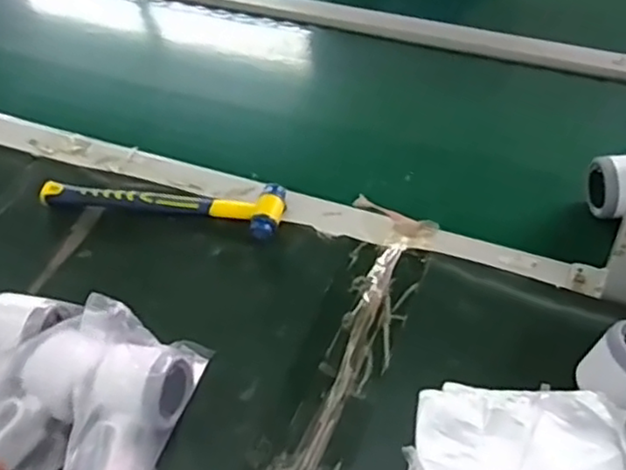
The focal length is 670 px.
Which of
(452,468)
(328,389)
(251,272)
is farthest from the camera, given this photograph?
(251,272)

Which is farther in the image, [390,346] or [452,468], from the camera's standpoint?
[390,346]

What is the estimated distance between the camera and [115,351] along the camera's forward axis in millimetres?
505

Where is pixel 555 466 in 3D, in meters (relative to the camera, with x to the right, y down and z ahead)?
(0.157, 0.150, 0.428)

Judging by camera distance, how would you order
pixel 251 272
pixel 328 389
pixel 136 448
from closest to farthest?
pixel 136 448 → pixel 328 389 → pixel 251 272

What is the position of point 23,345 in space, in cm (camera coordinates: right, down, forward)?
(-22.0, 8.4, 53.4)

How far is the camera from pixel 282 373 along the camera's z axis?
21.94 inches

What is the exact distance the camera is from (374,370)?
53.6 cm

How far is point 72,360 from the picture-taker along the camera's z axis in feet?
1.660

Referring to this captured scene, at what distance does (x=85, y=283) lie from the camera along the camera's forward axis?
2.107 feet

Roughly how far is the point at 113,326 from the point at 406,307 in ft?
0.764

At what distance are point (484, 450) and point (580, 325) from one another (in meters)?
0.142

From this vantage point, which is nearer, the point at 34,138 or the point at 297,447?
the point at 297,447

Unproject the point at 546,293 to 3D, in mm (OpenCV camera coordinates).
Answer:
(196, 49, 552)

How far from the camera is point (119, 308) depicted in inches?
20.55

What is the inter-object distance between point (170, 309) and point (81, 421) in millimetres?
148

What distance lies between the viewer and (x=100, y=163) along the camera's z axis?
74.6 centimetres

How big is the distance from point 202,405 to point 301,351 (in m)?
0.089

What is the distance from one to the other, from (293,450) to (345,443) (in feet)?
0.131

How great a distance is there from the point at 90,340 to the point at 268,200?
219 mm

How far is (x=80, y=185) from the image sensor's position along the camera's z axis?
2.283ft

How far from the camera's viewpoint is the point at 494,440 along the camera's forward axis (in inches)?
17.47

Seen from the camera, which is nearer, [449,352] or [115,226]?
[449,352]
